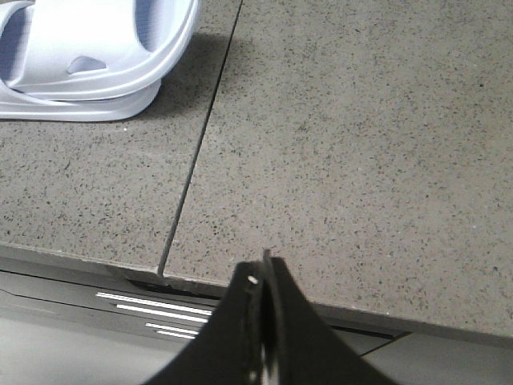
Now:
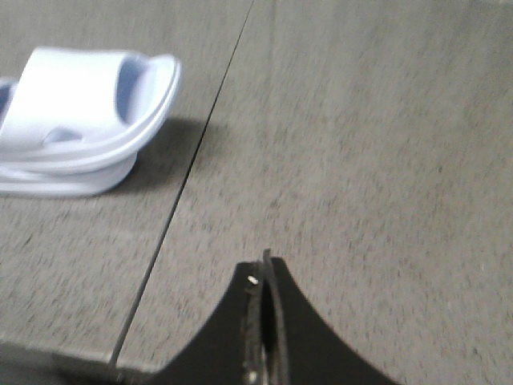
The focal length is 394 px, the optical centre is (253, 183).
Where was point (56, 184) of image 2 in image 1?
[87, 109]
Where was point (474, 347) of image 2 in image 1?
[494, 264]
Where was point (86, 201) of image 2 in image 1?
[117, 127]
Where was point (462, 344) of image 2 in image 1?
[485, 263]
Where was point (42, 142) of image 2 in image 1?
[67, 70]
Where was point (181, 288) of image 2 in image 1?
[215, 210]
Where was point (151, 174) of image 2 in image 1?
[179, 97]
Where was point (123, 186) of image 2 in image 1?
[151, 110]
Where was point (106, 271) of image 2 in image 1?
[143, 194]
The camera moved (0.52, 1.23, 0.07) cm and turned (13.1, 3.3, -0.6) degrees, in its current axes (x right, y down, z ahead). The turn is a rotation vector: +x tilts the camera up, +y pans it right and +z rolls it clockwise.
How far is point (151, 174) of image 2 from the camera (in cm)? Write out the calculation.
Same point in image 1: (179, 97)
Lens distortion: small
Without the rotation = (179, 97) rotated by (-13.1, -3.3, 0.6) degrees = (158, 187)
Disparity in y = 187 − 174 = 13 px
Pixels from centre = 187 − 183 = 4 px
Depth = (focal length × move down − pixels from centre × move ahead) / disparity = (394 × 1.23 − 4 × 0.07) / 13 = (484.62 − 0.28) / 13 = 484.34 / 13 = 37.3 cm
